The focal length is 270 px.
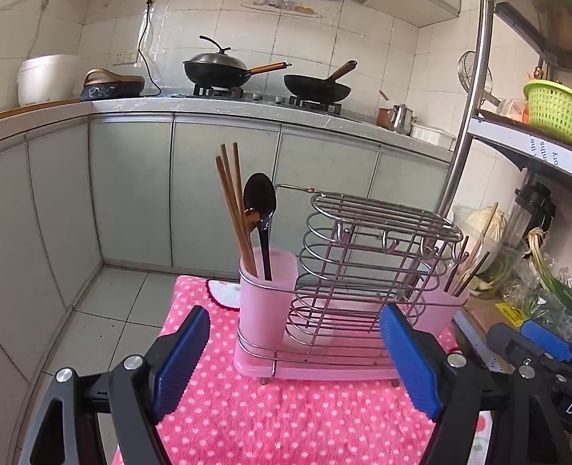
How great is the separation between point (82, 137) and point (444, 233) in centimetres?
114.2

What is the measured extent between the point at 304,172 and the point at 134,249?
81.8 cm

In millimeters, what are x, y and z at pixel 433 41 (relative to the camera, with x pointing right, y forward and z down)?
(820, 1053, -1098)

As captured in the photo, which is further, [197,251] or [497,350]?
[197,251]

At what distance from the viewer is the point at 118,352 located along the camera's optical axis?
728mm

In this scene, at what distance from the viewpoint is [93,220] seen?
963mm

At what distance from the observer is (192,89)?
1.271 metres

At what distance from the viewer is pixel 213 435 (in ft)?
0.745

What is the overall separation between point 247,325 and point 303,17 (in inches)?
61.33

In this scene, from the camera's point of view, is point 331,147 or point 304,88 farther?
point 304,88

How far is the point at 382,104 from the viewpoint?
1399mm

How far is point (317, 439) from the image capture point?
24.2cm

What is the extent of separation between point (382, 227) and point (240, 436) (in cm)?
27.0

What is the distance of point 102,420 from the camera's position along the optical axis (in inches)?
19.32

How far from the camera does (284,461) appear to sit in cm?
21.2

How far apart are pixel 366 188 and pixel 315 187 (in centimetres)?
21.2

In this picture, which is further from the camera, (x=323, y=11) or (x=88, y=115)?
(x=323, y=11)

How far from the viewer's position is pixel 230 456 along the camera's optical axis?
208 millimetres

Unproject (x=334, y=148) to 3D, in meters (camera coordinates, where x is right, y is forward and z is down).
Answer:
(0.180, 0.957, -0.317)

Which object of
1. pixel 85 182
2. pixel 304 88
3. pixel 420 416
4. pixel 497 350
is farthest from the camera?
pixel 304 88

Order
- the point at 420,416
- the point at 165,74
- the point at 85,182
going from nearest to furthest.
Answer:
the point at 420,416
the point at 85,182
the point at 165,74

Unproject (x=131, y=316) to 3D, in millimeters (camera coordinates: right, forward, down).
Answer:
(-613, 893, 328)

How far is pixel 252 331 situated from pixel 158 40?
159.4 cm
